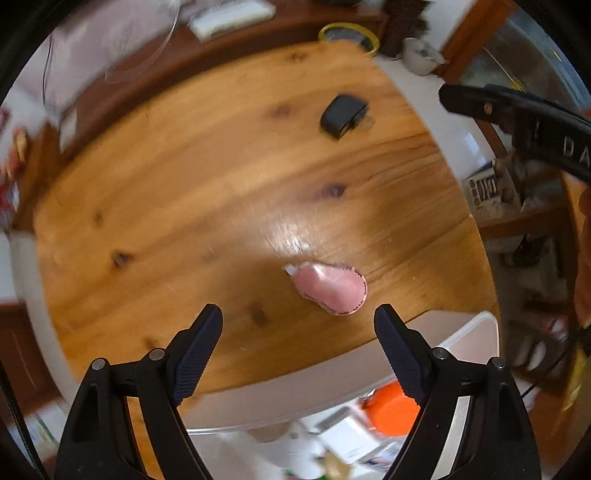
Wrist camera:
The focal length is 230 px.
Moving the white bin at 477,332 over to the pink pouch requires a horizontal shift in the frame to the left.
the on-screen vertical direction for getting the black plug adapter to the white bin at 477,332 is down
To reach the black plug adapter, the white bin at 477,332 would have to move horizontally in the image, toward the left.
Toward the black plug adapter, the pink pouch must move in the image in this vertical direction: up.
